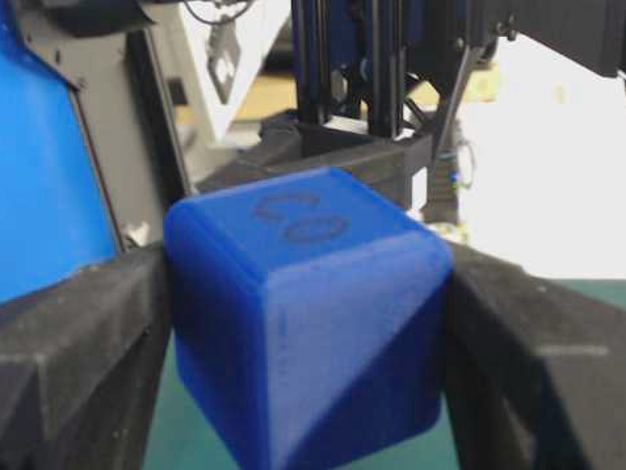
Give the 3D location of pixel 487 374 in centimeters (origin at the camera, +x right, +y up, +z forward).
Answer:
(2.3, -1.9, 11.4)

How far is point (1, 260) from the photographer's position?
0.616 m

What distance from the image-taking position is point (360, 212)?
0.148 metres

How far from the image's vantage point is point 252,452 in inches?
5.46

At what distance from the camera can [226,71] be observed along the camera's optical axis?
3.854ft

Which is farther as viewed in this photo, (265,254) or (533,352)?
(265,254)

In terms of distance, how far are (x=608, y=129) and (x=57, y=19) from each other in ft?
7.881

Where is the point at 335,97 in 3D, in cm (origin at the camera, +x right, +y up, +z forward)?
(0.9, 5.4, 33.4)

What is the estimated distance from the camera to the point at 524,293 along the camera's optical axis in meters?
0.117

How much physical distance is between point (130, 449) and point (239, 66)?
1.132m

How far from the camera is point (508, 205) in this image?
287.1 centimetres

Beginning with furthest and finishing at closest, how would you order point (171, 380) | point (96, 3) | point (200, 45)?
point (200, 45) → point (171, 380) → point (96, 3)

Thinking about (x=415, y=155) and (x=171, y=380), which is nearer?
(x=415, y=155)

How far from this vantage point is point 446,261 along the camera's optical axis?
0.139 m

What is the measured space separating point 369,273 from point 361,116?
0.208 meters

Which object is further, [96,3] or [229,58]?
[229,58]

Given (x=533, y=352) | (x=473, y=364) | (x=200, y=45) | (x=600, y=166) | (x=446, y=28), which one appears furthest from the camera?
(x=600, y=166)

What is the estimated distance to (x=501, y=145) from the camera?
2.822 metres

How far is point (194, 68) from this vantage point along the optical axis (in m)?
1.082

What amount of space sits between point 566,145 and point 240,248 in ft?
9.262

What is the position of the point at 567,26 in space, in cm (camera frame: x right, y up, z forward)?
(9.2, 7.5, 30.7)

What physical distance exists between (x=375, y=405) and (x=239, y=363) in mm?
26

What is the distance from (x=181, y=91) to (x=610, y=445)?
1.079m
